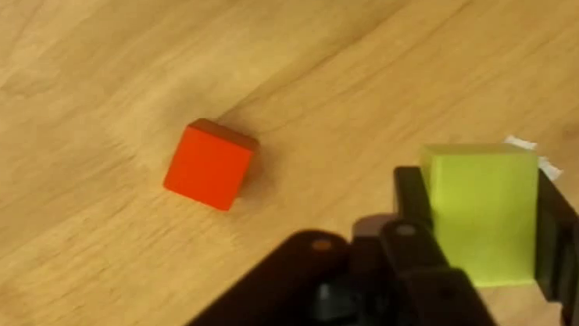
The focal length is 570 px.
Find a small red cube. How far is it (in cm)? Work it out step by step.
Pixel: (210, 166)
Endpoints: (177, 149), (244, 178)
Apparent span = √((244 - 177)² + (178 - 149)²) = 73 px
Physical span ≈ 3.3 cm
Depth = focal length × physical span / apparent span = 570 × 3.3 / 73 = 25.8 cm
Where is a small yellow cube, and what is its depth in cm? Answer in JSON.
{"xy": [484, 215], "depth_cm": 14.9}
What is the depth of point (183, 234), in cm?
29.9
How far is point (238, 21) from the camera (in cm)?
28.3
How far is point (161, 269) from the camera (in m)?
0.302
